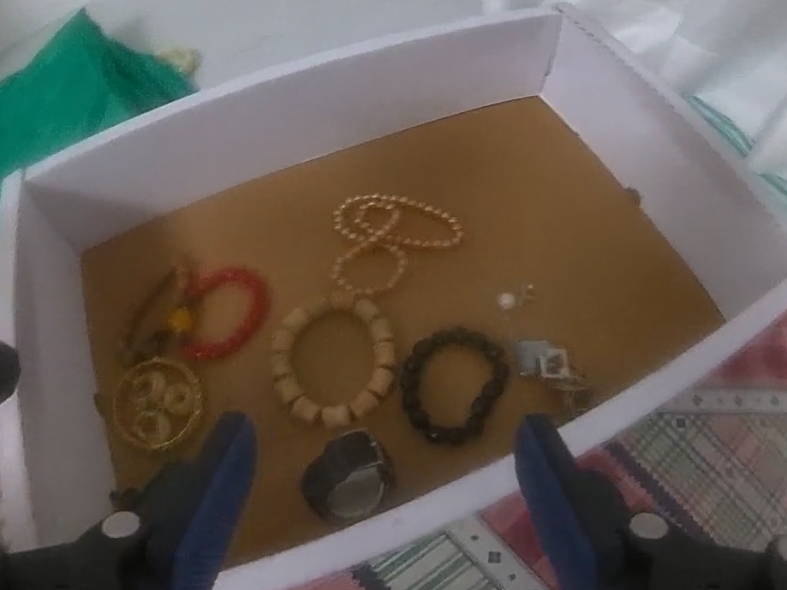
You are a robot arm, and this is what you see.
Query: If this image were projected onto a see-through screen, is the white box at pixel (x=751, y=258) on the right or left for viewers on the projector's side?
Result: Right
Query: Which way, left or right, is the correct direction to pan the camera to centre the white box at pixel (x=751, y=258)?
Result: Right
